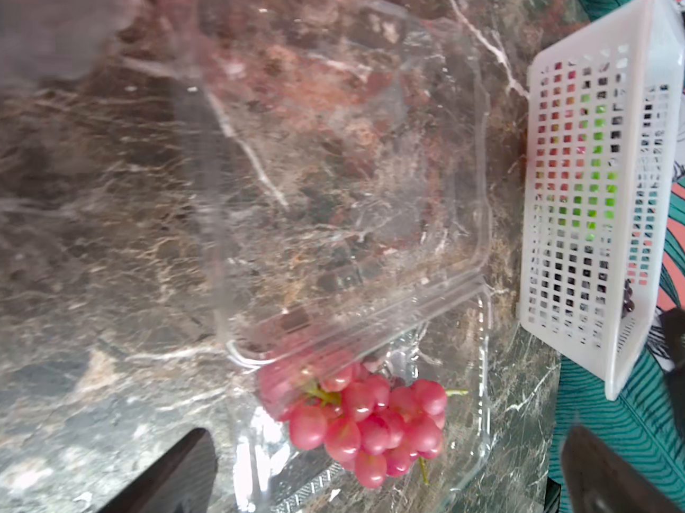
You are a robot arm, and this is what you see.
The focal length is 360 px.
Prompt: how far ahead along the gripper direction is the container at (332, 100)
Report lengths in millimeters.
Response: 146 mm

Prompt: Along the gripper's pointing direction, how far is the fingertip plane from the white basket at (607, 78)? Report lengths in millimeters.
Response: 255 mm

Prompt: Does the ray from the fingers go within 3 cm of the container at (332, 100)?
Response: Nope

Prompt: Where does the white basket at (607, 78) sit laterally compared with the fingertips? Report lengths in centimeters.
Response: 18.2 cm right

